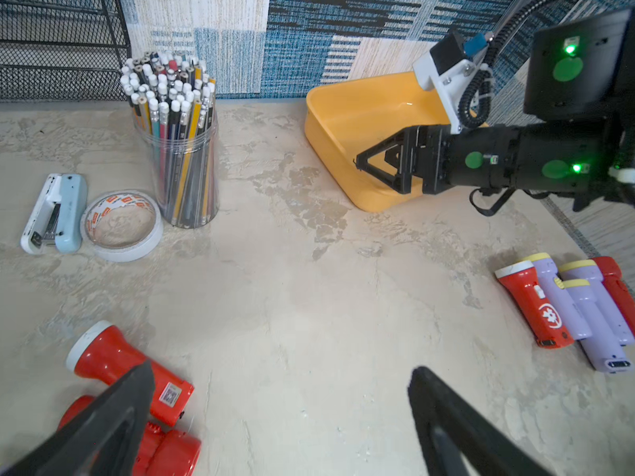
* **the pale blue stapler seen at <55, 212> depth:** 29 centimetres
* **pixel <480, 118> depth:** 29 centimetres
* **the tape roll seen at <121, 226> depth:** 33 centimetres
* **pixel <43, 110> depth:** 38 centimetres
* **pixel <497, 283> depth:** 47 centimetres
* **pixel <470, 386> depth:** 37 centimetres
